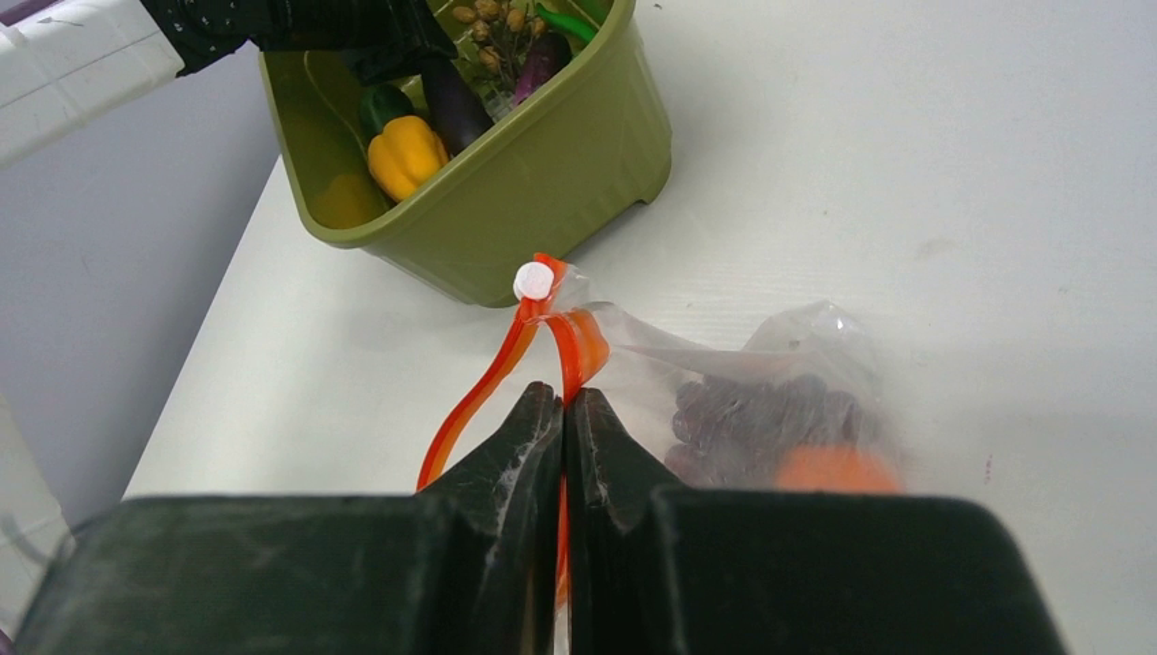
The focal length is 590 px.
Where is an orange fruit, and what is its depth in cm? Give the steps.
Position in the image: (832, 471)
Endpoints: (781, 468), (893, 471)
Size in pixels = sqrt((893 - 781)^2 + (471 - 468)^2) = 112 px
Physical size ≈ 6.4 cm
Depth = focal length * physical size / size in pixels = 590 * 6.4 / 112 = 33.7 cm
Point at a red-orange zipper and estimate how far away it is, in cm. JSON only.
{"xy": [569, 358], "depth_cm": 13.7}
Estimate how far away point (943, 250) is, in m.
0.374
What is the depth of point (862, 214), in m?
0.406
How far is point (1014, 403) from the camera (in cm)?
32.5
